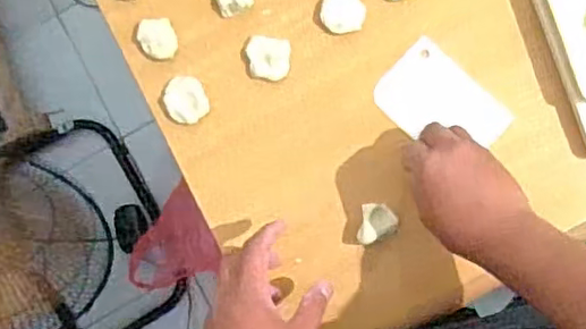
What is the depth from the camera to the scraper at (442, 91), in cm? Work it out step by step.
Opposite edges: (396, 61), (490, 147)
Real size across the line of sight ≈ 11.7 cm
Size in the image = sqrt((490 - 396)^2 + (147 - 61)^2) = 127 px
Focal length ≈ 690 px
Depth = focal length * real size / size in the image = 690 * 11.7 / 127 = 63.6 cm
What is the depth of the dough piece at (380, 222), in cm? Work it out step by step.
Opposite edges: (371, 202), (371, 245)
Real size across the line of sight ≈ 3.8 cm
Size in the image = 245 - 202 = 43 px
Depth = focal length * real size / size in the image = 690 * 3.8 / 43 = 61.0 cm
